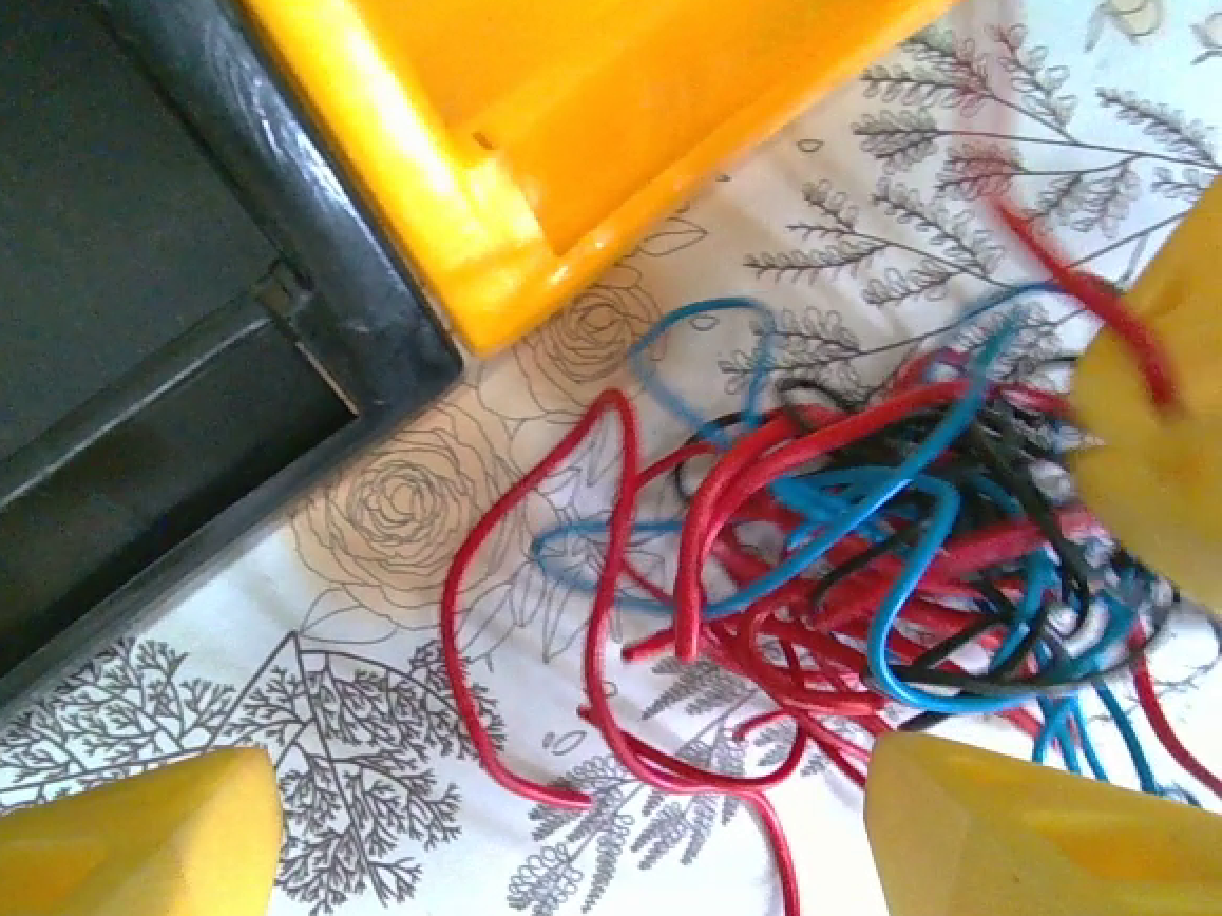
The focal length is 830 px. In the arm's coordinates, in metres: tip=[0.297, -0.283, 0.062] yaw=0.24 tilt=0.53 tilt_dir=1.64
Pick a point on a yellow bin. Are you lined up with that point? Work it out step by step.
Yellow bin: pixel (520, 119)
Where the gripper would land: (540, 703)
Offset right in the picture: about -0.005 m
Offset up in the picture: about 0.076 m
Picture right, in the arm's axes = (cos(yaw), sin(yaw)) = (cos(0.24), sin(0.24)) = (0.971, 0.238)
Picture up, in the arm's axes = (-sin(yaw), cos(yaw)) = (-0.238, 0.971)
Move = offset right * picture right + offset up * picture up = -0.005 * (0.971, 0.238) + 0.076 * (-0.238, 0.971) = (-0.023, 0.073) m
Target = tip + move = (0.297, -0.283) + (-0.023, 0.073) = (0.274, -0.210) m
Distance to move = sqrt((-0.023)^2 + 0.073^2) = 0.077 m
Lined up (within 0.02 m)? 0.077 >= 0.02, so no
